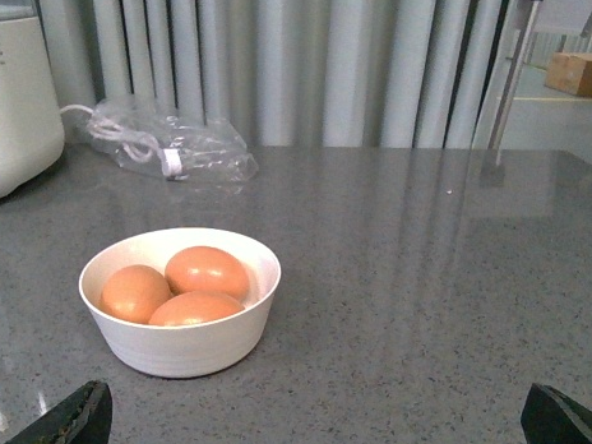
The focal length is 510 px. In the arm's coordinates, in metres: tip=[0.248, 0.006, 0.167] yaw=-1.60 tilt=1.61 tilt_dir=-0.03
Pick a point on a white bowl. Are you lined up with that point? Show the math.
White bowl: pixel (188, 351)
Spot straight below the gripper: below the picture
Offset right in the picture ~ -0.052 m
Offset up in the picture ~ 0.144 m
Picture right, in the arm's axes = (cos(yaw), sin(yaw)) = (cos(-1.60), sin(-1.60)) = (-0.029, -1.000)
Picture up, in the arm's axes = (-sin(yaw), cos(yaw)) = (1.000, -0.029)
Move = offset right * picture right + offset up * picture up = -0.052 * (-0.029, -1.000) + 0.144 * (1.000, -0.029) = (0.146, 0.048) m
New position = tip + move = (0.248, 0.006) + (0.146, 0.048) = (0.394, 0.054) m
Length of the move = sqrt(0.146**2 + 0.048**2) = 0.154 m
Lined up (within 0.02 m)? 0.154 >= 0.02, so no
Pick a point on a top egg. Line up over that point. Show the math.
Top egg: pixel (197, 268)
Spot straight below the gripper: below the picture
Offset right in the picture ~ -0.055 m
Offset up in the picture ~ 0.215 m
Picture right, in the arm's axes = (cos(yaw), sin(yaw)) = (cos(-1.60), sin(-1.60)) = (-0.029, -1.000)
Picture up, in the arm's axes = (-sin(yaw), cos(yaw)) = (1.000, -0.029)
Move = offset right * picture right + offset up * picture up = -0.055 * (-0.029, -1.000) + 0.215 * (1.000, -0.029) = (0.217, 0.049) m
New position = tip + move = (0.248, 0.006) + (0.217, 0.049) = (0.465, 0.055) m
Length of the move = sqrt(0.217**2 + 0.049**2) = 0.222 m
Lined up before moving (within 0.02 m)? 0.222 >= 0.02, so no
